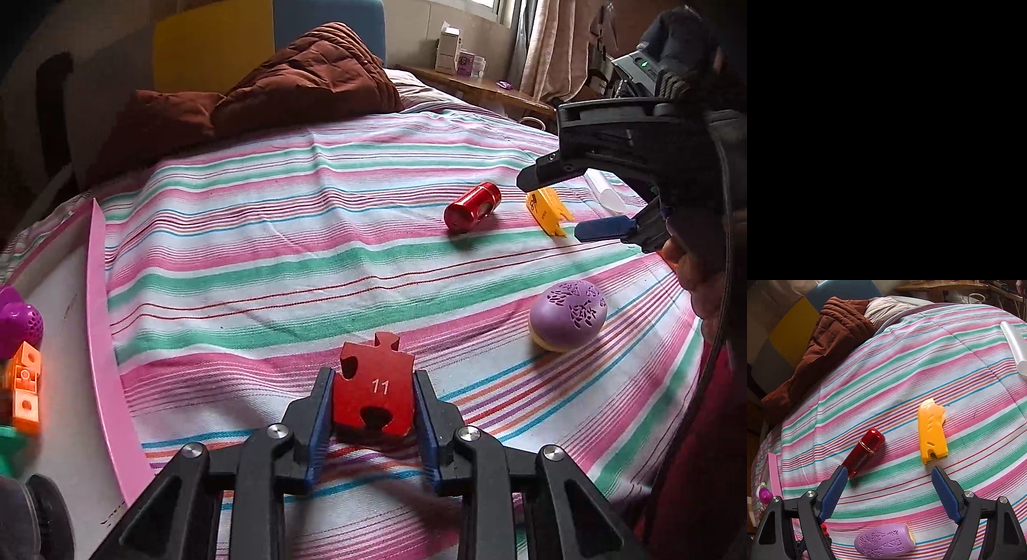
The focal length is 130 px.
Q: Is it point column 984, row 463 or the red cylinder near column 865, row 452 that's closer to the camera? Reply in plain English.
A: The closer one is point column 984, row 463.
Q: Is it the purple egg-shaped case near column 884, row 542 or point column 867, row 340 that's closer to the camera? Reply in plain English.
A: The closer one is the purple egg-shaped case near column 884, row 542.
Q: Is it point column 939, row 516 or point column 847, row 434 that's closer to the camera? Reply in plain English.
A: The closer one is point column 939, row 516.
